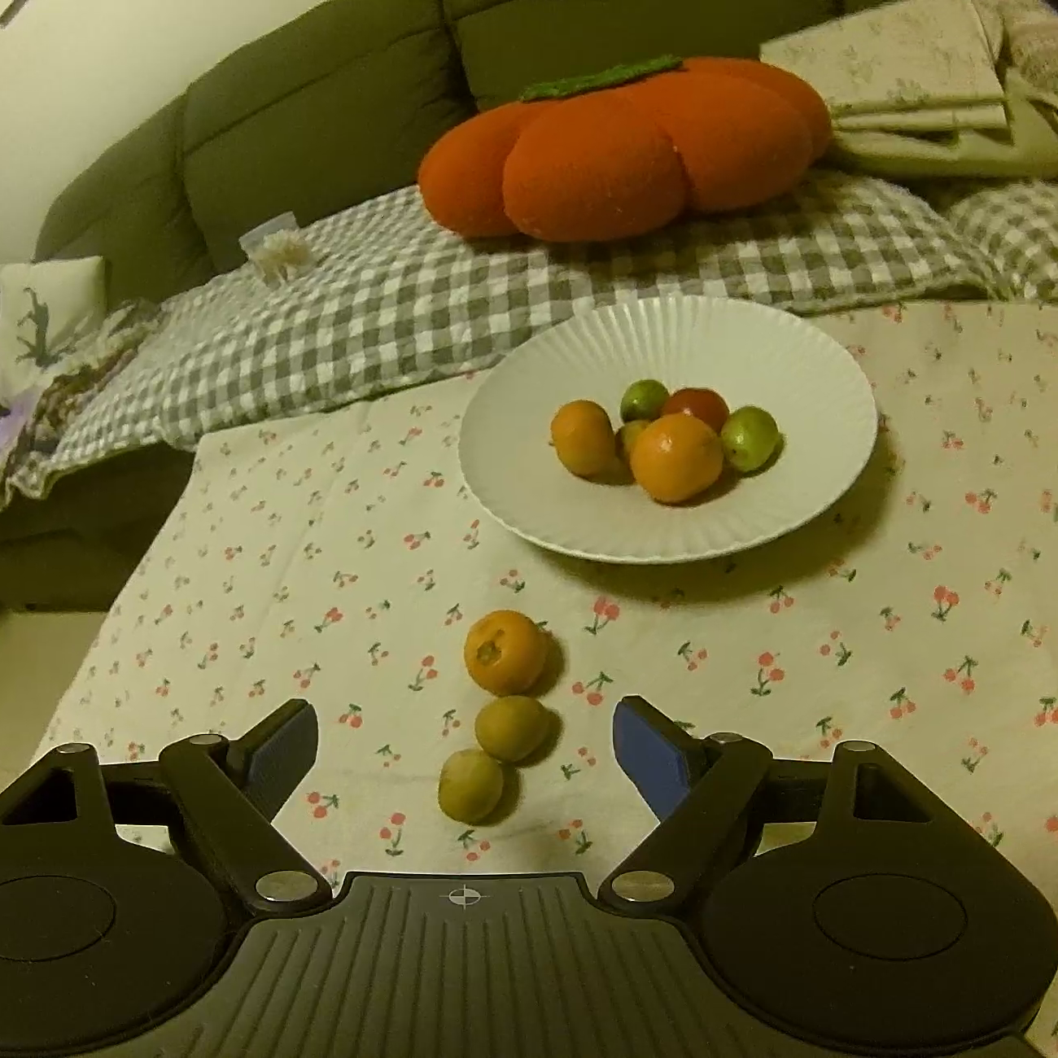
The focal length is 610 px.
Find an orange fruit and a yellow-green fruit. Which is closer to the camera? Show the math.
Orange fruit: pixel (675, 461), depth ≈ 25.2 cm
Yellow-green fruit: pixel (513, 725), depth ≈ 22.0 cm
Comparison: 22.0 < 25.2
Answer: yellow-green fruit
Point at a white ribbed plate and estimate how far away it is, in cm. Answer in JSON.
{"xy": [757, 354], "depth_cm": 29.9}
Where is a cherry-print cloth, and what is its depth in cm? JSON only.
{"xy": [327, 560], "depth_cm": 36.3}
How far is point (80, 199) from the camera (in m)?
1.00
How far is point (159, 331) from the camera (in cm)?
86.8
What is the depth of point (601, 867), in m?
0.19
